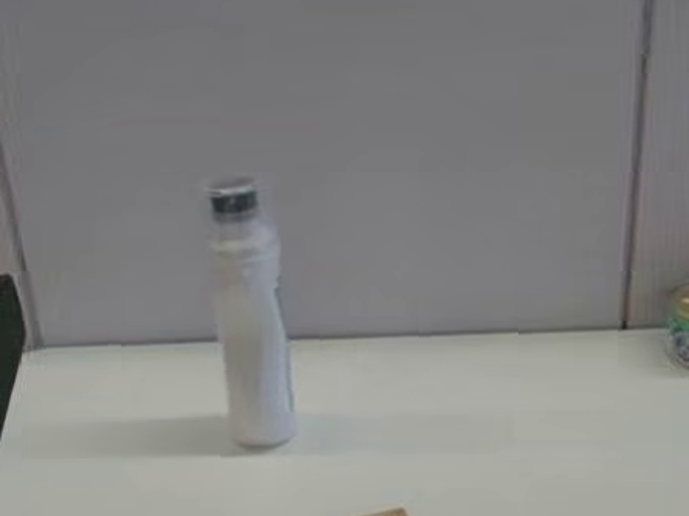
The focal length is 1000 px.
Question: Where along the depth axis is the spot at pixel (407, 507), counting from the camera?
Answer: 49.7 cm

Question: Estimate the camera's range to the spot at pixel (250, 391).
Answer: 54.4 cm

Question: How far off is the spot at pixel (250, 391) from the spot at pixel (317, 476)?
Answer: 5.9 cm

